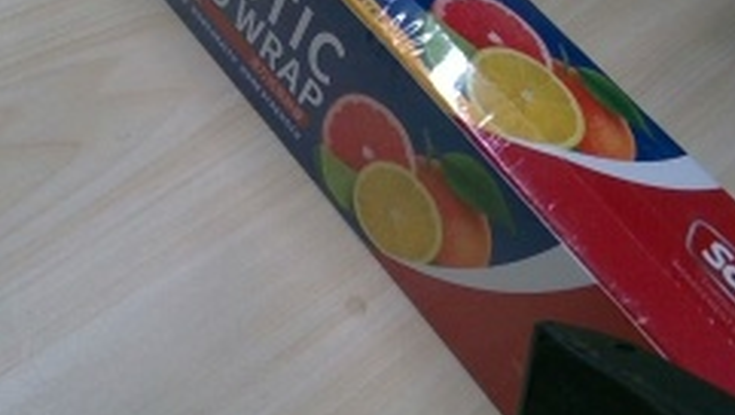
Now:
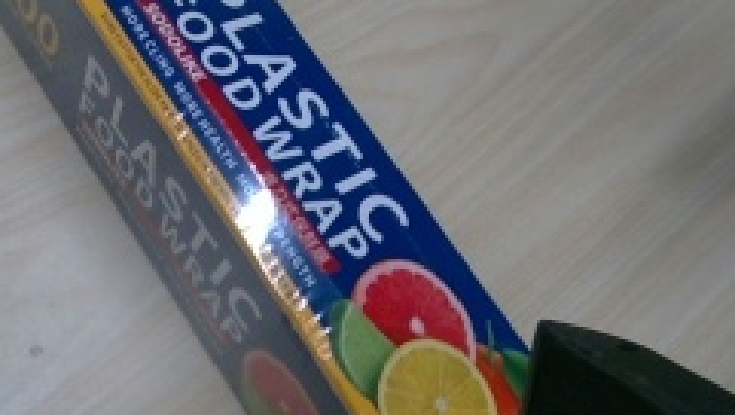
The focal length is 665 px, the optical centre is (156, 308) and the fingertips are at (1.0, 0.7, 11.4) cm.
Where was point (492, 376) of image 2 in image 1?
[571, 84]
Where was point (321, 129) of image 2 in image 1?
out of view
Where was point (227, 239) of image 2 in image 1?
out of view
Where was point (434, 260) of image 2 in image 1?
out of view
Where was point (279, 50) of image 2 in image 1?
out of view
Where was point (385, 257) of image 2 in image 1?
out of view
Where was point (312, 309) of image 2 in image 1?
[396, 19]
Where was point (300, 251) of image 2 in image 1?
out of view
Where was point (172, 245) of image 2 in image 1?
[248, 34]
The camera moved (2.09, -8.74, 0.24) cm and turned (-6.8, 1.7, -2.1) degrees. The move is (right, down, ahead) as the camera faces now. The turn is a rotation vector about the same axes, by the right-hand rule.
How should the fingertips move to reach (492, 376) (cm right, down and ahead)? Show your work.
In image 1: (571, 84)
Lens distortion: small
Corrected for the turn = (571, 84) rotated by (6.8, -1.7, 2.1) degrees = (572, 13)
Disparity in y = 13 - 376 = -363 px
Pixels from centre = 13 - 308 = -295 px
Depth = (focal length * move down - pixels from centre * move ahead) / disparity = (665 * (-8.74) - (-295) * 0.24) / (-363) = (-5812.1 - (-70.8)) / (-363) = -5741.3 / (-363) = 15.8 cm
Right of the camera = (x - centre x) * depth / focal length = (492 - 156) * 15.8 / 665 = 8.0 cm
Down from the camera = (y - centre y) * depth / focal length = (376 - 308) * 15.8 / 665 = 1.6 cm
From the fingertips = (right, down, depth) - fingertips = (8.0, 1.6, 15.8) - (1.0, 0.7, 11.4) = (7.0, 0.9, 4.4) cm
Would the fingertips close on that exact spot? no
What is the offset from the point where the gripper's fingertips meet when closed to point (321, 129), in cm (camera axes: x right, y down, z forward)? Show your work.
In image 1: out of view, so can't triangulate
Estimated depth ~ 16.8 cm
Right of the camera = (x - centre x) * depth / focal length = (321 - 156) * 16.8 / 665 = 4.2 cm
Down from the camera = (y - centre y) * depth / focal length = (129 - 308) * 16.8 / 665 = -4.5 cm
From the fingertips = (right, down, depth) - fingertips = (4.2, -4.5, 16.8) - (1.0, 0.7, 11.4) = (3.2, -5.2, 5.4) cm
Would the fingertips close on that exact spot? no
